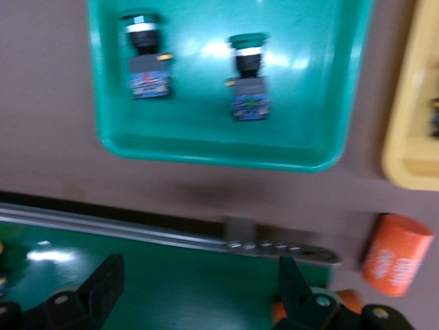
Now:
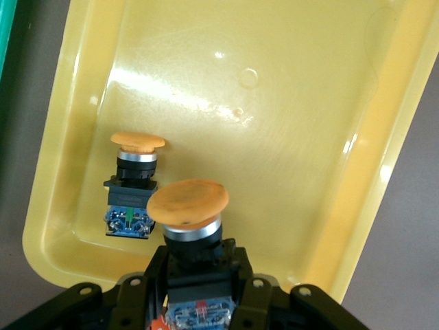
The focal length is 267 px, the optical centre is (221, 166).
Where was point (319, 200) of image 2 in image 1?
out of view
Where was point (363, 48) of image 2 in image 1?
out of view
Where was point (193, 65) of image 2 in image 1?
out of view
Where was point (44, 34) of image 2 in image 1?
out of view
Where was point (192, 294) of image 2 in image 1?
out of view
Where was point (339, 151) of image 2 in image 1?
out of view
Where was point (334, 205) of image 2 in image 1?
out of view
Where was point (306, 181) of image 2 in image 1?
out of view
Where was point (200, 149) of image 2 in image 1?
out of view
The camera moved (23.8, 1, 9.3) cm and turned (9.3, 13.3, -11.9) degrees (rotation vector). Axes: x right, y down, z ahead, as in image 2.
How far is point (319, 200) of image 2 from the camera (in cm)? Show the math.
In image 1: out of view, so can't triangulate
Depth ≈ 24.3 cm
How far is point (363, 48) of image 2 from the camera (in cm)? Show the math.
In image 1: out of view, so can't triangulate
Depth ≈ 22.6 cm
